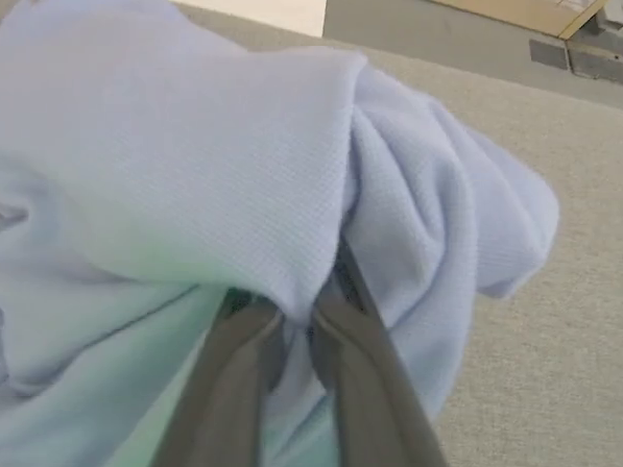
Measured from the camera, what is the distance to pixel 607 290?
30.9 centimetres

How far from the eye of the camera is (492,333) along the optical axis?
0.278m

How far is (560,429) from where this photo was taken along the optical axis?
0.887ft

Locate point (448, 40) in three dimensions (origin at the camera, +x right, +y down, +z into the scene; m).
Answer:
(0.232, -0.331, 0.859)

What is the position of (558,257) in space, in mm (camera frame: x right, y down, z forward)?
(145, 14, 308)

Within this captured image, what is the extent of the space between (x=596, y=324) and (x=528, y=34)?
2.551 feet

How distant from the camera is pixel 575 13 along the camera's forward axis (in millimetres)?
862

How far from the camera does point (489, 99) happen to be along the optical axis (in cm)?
35.6

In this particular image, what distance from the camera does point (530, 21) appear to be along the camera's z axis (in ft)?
2.914

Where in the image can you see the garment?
(156, 160)

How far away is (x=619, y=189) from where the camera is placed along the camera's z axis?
0.347m

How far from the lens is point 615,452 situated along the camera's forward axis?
274 mm
